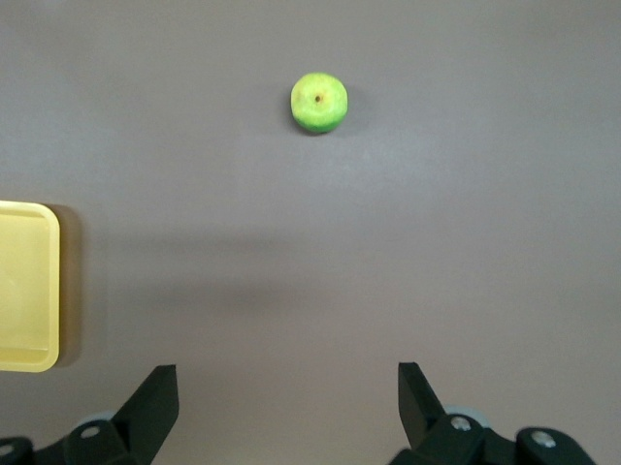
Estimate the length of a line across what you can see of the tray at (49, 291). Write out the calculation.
True size ≈ 26.3 cm
Edge pixels: (30, 202), (30, 372)
Size in pixels = 372 - 202 = 170 px
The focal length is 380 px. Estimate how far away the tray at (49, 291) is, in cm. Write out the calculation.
Distance from the camera = focal length * true size / size in pixels = 380 * 26.3 / 170 = 58.8 cm
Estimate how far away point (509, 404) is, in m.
0.62
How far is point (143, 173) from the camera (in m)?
0.58
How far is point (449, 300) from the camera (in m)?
0.60
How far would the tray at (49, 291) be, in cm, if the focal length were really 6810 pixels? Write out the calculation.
Distance from the camera = focal length * true size / size in pixels = 6810 * 26.3 / 170 = 1053.5 cm
